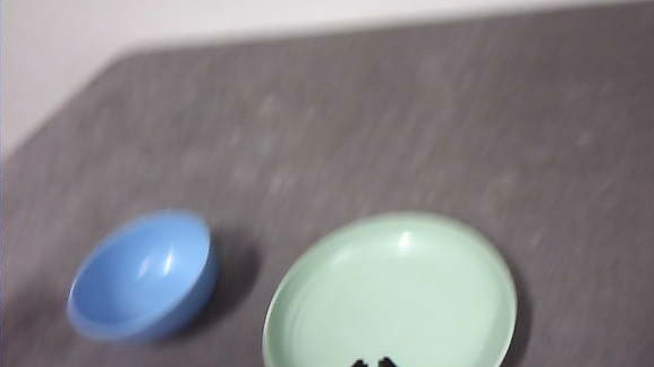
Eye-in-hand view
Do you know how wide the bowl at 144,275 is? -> 13.0 cm
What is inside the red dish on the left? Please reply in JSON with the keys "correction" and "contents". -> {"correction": "the dish on the left is blue, not red", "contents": "nothing visible"}
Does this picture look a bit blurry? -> Yes, the picture looks a bit blurry.
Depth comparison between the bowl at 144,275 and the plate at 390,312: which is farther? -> the bowl
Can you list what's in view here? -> There is a blue bowl, a pale green plate, a dark grey surface, a pale background and the dark tips of something at the bottom edge.
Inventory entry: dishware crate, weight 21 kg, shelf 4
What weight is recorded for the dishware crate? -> 21 kg
